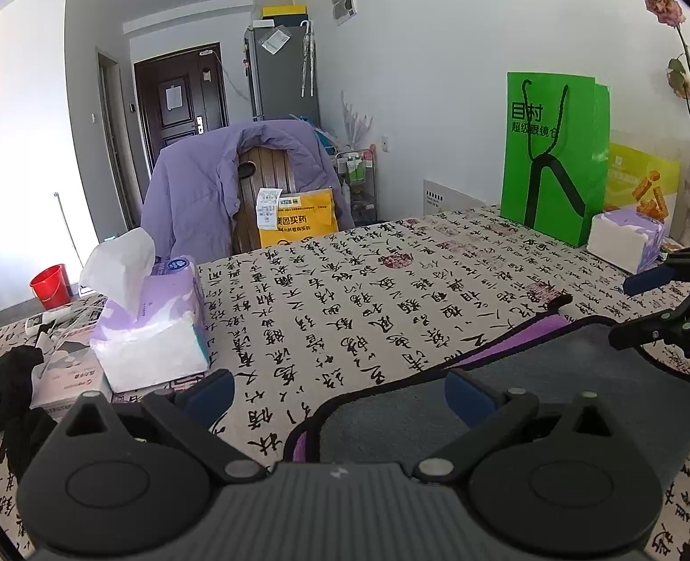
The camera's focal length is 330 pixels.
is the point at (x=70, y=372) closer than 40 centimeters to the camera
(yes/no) Yes.
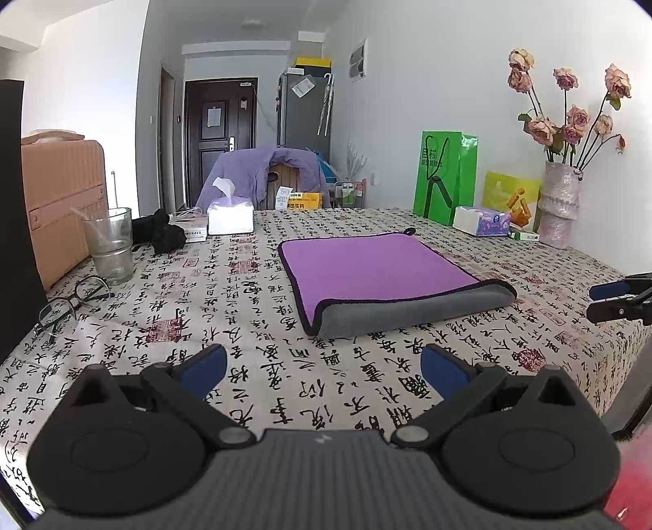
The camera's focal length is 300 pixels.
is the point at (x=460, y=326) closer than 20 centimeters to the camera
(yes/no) No.
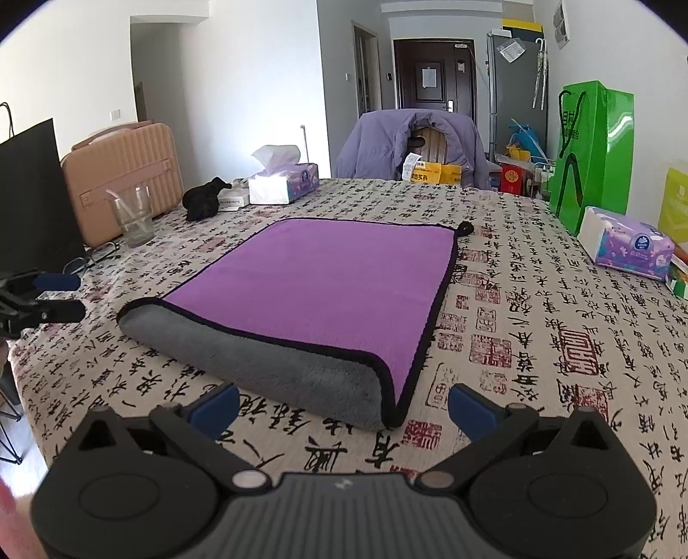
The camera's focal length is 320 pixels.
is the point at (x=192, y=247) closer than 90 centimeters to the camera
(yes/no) Yes.
